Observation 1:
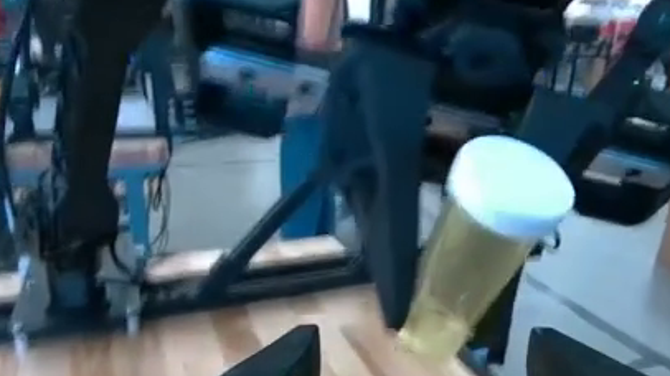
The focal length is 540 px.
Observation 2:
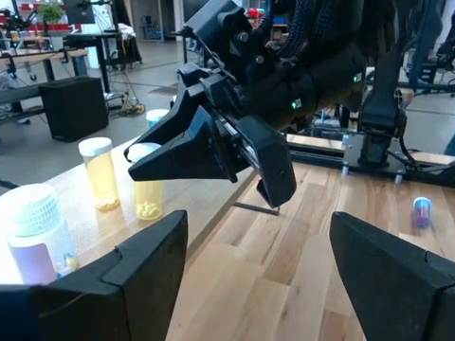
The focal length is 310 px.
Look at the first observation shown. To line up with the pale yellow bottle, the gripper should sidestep right.
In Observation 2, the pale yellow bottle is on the left.
